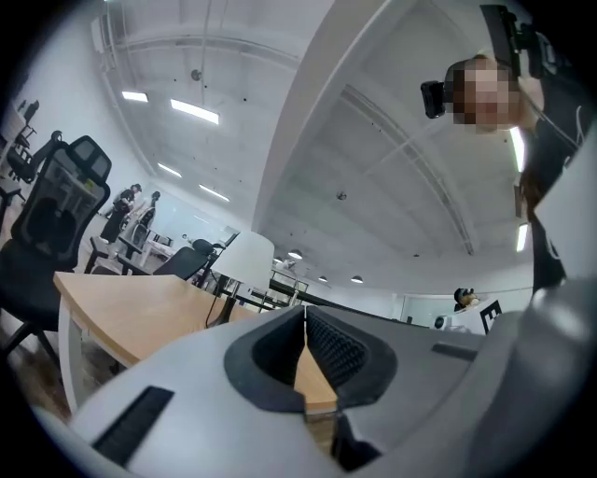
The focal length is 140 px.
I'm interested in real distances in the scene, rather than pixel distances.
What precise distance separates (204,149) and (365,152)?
14.432ft

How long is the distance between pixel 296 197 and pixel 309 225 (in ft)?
4.13

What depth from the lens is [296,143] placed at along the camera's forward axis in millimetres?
1185

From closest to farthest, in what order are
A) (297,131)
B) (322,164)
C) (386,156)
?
(297,131) < (386,156) < (322,164)

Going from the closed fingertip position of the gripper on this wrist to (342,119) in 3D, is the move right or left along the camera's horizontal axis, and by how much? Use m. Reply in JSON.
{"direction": "right", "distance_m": 0.653}

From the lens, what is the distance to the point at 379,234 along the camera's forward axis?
384.6 centimetres

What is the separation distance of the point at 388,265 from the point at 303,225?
3677mm

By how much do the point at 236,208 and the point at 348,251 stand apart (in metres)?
4.84

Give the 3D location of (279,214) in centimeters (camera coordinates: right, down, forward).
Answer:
(-76.6, -85.5, 493.7)

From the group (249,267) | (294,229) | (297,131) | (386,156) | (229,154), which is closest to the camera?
(249,267)

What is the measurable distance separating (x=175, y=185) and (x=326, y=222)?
6151 mm

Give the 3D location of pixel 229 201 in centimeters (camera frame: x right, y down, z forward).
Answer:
(-290.5, -151.8, 531.2)

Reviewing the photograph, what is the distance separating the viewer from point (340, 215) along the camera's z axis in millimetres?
3840

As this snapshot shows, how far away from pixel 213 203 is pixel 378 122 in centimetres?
630.1

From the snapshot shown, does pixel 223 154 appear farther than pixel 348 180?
Yes

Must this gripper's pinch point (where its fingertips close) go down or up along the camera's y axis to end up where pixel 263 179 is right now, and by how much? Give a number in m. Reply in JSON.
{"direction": "up", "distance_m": 0.872}

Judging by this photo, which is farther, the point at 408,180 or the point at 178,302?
the point at 408,180

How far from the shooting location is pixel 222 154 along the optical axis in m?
3.46

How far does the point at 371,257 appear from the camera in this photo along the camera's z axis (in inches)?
200.71

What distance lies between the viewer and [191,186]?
4.94 meters

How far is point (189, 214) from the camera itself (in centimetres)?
473.1

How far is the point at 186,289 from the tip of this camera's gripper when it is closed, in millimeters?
918

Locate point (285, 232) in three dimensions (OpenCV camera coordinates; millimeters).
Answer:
(-591, -207, 5525)

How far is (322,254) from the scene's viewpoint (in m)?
5.83

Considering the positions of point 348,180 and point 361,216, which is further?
point 361,216

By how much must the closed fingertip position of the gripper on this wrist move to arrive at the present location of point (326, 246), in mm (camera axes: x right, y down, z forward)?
(958, 248, 5228)

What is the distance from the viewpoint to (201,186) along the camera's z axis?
4.89 m
